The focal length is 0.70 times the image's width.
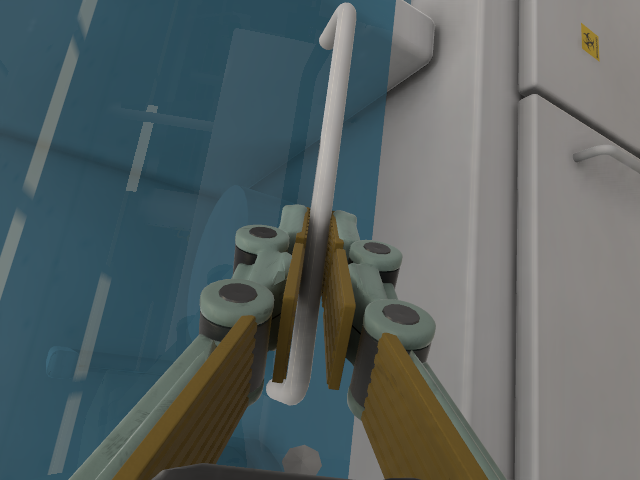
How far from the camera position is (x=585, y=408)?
1.108 ft

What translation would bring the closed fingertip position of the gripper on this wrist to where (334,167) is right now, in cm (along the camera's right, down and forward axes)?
(0.9, -4.2, 1.0)

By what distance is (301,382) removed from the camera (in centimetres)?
18.7

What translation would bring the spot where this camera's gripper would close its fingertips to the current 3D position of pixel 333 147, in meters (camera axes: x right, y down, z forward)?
(0.009, -0.052, 0.011)

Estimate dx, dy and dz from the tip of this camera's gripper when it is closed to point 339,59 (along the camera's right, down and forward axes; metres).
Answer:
(0.012, -0.099, 0.024)

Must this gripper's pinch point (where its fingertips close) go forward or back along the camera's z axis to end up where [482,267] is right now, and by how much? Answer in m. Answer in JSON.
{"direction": "forward", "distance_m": 0.130}

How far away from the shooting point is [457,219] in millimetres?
354

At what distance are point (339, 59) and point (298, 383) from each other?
15.7 centimetres

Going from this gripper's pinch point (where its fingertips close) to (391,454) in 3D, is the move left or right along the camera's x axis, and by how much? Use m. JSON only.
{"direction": "right", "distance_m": 0.020}

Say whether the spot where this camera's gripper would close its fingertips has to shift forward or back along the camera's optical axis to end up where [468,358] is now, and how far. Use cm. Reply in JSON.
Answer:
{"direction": "forward", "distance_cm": 10.9}

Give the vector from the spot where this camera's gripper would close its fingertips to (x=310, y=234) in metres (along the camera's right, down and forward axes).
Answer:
(-0.002, -0.010, 0.000)

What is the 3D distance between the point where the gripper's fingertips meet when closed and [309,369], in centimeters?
4.9

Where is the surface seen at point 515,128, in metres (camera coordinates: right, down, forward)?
(0.167, -0.095, 0.388)

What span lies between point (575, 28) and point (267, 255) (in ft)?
1.405

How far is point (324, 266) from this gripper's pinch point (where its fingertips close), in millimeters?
6

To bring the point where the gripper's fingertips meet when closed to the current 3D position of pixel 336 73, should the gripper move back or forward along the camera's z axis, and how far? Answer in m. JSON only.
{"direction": "forward", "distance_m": 0.022}

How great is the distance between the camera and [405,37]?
1.346 feet

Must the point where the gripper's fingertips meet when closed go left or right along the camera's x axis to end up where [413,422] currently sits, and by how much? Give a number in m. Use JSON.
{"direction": "right", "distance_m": 0.023}

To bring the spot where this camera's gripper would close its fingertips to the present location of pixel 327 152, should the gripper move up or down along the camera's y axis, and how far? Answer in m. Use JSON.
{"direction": "up", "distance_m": 0.049}

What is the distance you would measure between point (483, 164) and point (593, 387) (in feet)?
0.626
